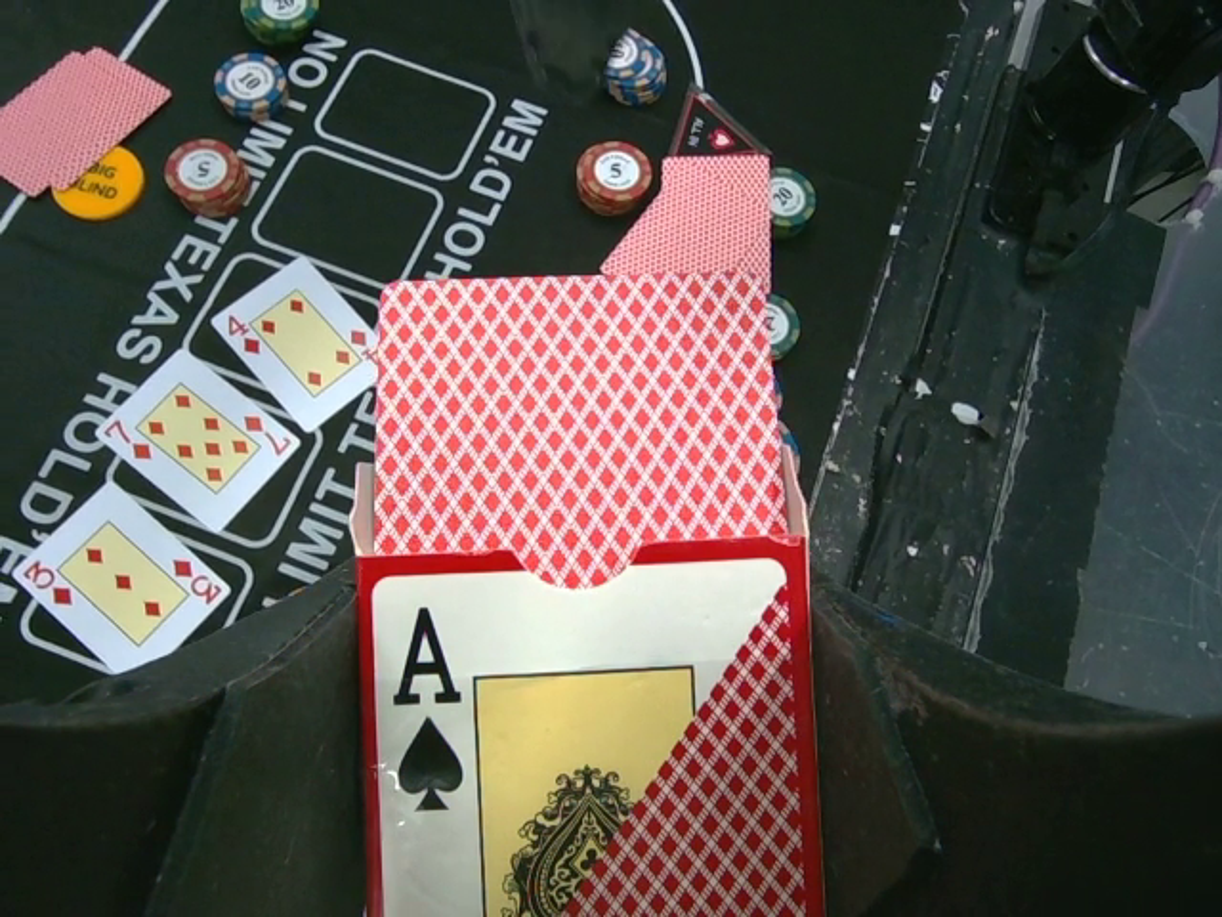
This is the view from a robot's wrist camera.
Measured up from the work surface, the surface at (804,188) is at 17 millimeters.
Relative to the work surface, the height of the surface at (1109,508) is 0 millimeters.
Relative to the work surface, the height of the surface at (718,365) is 280 millimeters.
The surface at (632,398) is 280 millimeters above the work surface.
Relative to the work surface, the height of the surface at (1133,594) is 0 millimeters.
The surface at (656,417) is 280 millimeters above the work surface.
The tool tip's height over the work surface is 240 millimeters.
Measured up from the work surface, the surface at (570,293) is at 279 millimeters.
